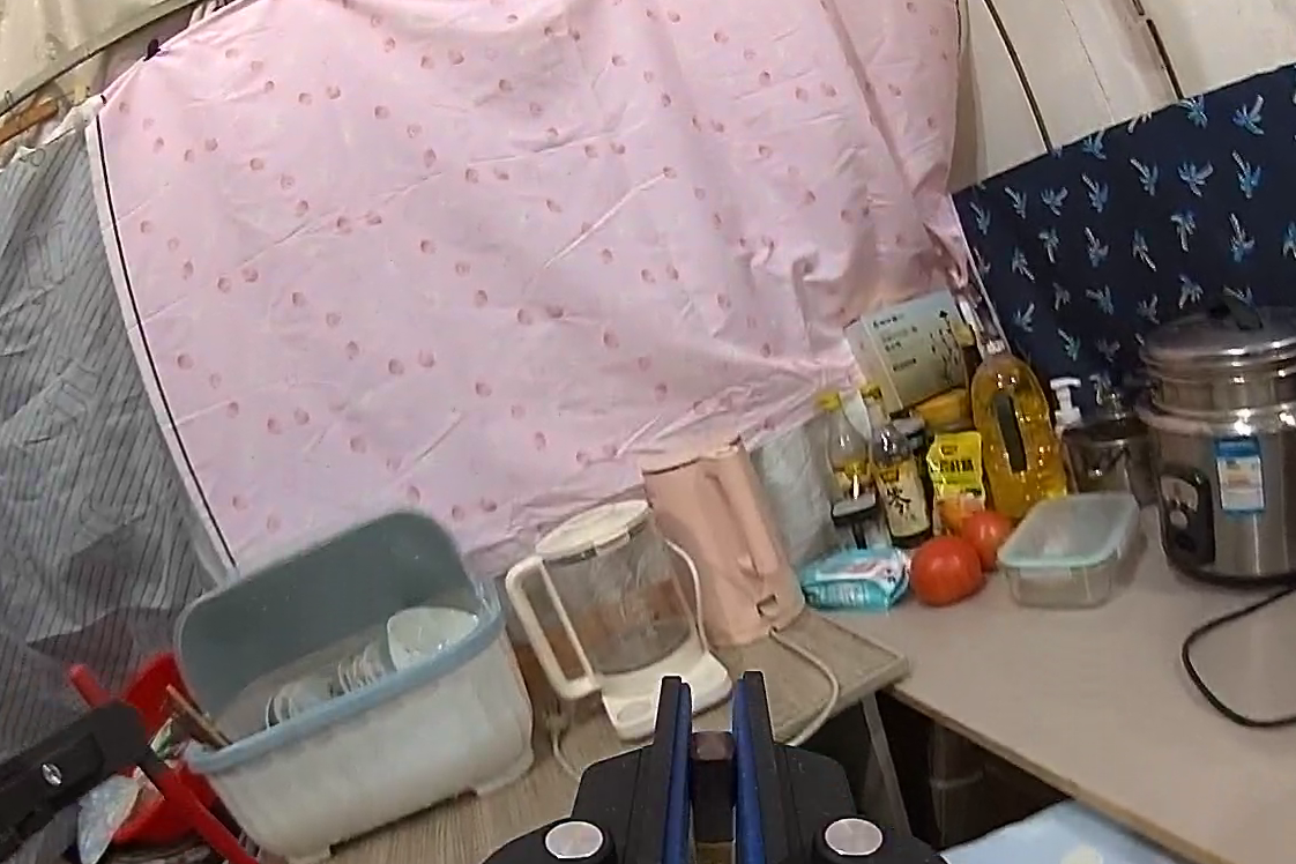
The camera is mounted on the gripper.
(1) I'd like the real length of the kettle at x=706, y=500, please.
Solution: about 0.237 metres
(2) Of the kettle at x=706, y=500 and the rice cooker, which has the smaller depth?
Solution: the rice cooker
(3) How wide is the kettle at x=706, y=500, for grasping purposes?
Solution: about 0.111 metres
